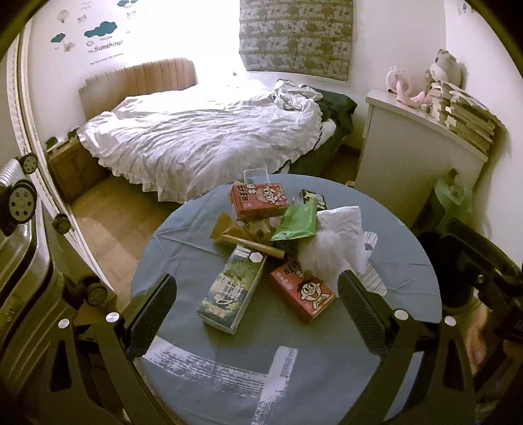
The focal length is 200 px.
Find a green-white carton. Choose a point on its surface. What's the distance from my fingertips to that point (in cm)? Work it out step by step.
Where the fingertips would meet: at (256, 270), depth ≈ 13.1 cm
Green-white carton: at (232, 288), depth ≈ 24.6 cm
Forward = object depth - fingertip depth = 24.6 - 13.1 = 11.5 cm
Right of the fingertips ≈ -3.1 cm
Down from the fingertips ≈ 5.4 cm
Total distance = sqrt(forward^2 + right^2 + down^2) = sqrt(11.5^2 + (-3.1)^2 + 5.4^2) = 13.1 cm
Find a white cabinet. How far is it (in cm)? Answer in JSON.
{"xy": [415, 147], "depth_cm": 57.5}
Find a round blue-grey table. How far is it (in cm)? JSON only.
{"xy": [203, 366], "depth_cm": 19.7}
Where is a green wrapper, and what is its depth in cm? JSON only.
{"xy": [297, 224], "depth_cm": 29.2}
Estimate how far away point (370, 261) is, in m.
0.319
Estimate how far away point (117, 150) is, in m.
1.081
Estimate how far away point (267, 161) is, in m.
0.745
